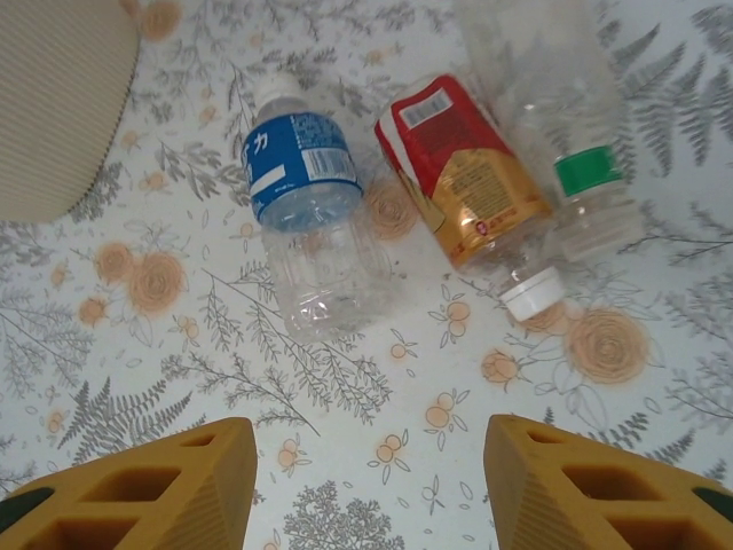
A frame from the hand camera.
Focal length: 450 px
(1) If a level laser beam moves downward across the image from its top, which of the blue-labelled bottle at (326, 260) or the blue label at (296, 149) does it cross first?
Solution: the blue label
(2) After rotating the image 180 degrees, would the blue label at (296, 149) be shown higher than the blue-labelled bottle at (326, 260)?
Solution: no
